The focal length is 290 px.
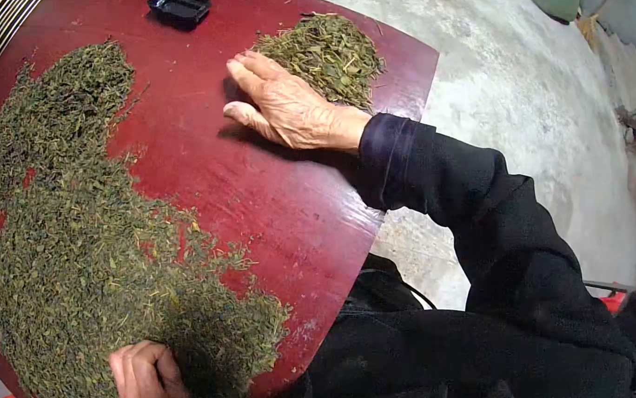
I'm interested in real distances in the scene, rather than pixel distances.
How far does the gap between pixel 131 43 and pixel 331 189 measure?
36.3 cm

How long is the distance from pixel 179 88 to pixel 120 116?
89mm

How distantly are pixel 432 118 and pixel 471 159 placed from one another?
892 millimetres

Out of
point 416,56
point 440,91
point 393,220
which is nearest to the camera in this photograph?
point 416,56

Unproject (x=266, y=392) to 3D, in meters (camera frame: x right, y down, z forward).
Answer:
(-0.052, 0.218, 0.265)

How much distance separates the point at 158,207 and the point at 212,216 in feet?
0.22

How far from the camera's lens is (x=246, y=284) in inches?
11.34

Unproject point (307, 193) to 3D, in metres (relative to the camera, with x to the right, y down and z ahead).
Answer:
(-0.011, -0.006, 0.307)

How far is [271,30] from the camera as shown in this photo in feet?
1.10

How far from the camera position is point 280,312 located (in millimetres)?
283

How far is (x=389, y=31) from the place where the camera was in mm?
349

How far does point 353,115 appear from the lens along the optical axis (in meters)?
0.28

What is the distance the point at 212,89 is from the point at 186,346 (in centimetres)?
30.5

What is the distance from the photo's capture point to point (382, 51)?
1.121 feet

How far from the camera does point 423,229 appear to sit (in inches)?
35.30

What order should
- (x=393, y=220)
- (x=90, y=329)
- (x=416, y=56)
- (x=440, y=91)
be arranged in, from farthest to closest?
1. (x=440, y=91)
2. (x=393, y=220)
3. (x=416, y=56)
4. (x=90, y=329)

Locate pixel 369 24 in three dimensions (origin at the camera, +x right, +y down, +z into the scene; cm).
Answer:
(8.1, -24.7, 34.9)

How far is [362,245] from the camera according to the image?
0.997 ft

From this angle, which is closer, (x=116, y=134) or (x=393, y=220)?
(x=116, y=134)

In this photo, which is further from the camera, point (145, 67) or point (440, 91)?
point (440, 91)

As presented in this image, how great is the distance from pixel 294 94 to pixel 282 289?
0.655 feet

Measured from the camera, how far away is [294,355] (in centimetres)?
27.9

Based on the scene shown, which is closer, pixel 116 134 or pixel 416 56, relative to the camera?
pixel 116 134
